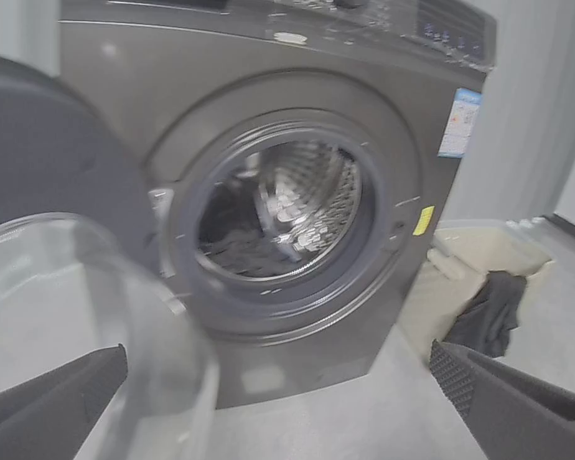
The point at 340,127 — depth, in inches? about 15.9 inches
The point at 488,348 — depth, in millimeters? about 731 millimeters
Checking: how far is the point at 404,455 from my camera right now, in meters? about 0.638 meters
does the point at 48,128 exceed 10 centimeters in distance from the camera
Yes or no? yes
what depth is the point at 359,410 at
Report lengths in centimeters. about 73.2 centimeters
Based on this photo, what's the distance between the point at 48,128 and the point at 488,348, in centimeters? about 93.7 centimeters
